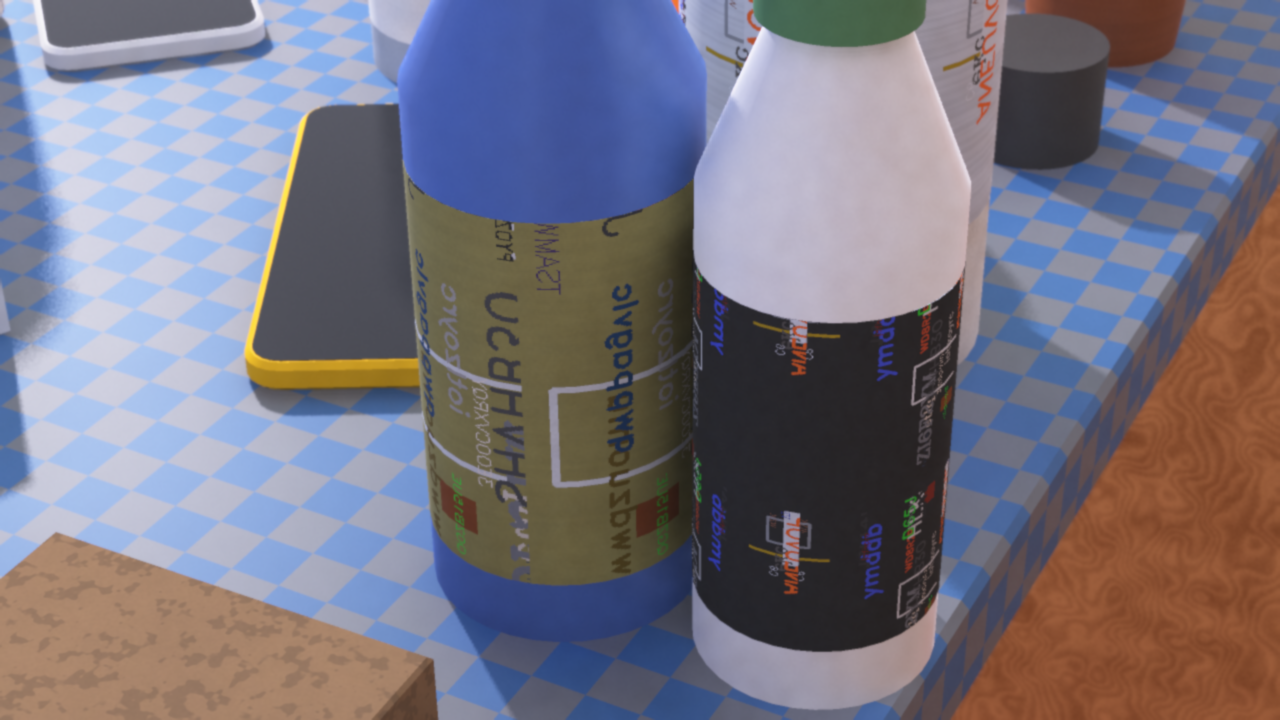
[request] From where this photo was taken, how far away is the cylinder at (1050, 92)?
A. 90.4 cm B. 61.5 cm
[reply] B.
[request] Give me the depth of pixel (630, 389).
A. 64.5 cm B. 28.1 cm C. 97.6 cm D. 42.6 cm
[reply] D.
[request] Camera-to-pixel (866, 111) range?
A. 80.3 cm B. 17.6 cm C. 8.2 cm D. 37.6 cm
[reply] D.
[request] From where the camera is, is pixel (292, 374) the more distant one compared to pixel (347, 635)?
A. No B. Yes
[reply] B.
